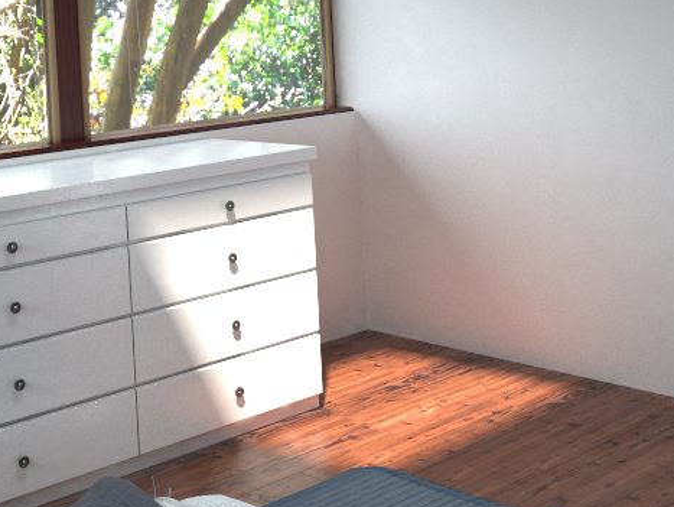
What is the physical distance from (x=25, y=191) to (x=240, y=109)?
153 centimetres

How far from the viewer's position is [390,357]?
16.3 ft

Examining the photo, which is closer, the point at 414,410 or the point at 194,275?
the point at 194,275

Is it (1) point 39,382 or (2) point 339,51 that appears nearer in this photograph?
(1) point 39,382

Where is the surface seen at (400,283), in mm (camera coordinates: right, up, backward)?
(254, -113, -5181)

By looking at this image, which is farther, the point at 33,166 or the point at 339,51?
the point at 339,51

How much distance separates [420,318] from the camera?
16.8 feet

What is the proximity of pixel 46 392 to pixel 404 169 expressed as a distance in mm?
1933

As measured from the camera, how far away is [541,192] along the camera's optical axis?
4.59m

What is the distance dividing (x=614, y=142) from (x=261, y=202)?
123 cm

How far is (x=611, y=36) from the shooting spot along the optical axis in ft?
14.0

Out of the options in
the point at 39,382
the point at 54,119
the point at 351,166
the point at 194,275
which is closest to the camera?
the point at 39,382

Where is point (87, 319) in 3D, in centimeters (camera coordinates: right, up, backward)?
(-71, -18, -367)

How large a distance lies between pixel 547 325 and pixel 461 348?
1.44 ft

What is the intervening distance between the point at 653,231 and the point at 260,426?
144 cm

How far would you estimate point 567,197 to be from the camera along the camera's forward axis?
4.51m

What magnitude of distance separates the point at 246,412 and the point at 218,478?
13.9 inches

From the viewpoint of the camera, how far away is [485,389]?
4.53 metres

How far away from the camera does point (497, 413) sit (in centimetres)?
428

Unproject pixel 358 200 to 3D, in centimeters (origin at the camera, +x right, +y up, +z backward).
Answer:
(9, 22, -524)

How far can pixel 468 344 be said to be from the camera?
16.3 ft

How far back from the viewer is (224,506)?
8.33 ft

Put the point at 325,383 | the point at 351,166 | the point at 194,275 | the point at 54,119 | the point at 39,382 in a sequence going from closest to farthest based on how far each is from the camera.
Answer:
the point at 39,382 → the point at 194,275 → the point at 54,119 → the point at 325,383 → the point at 351,166
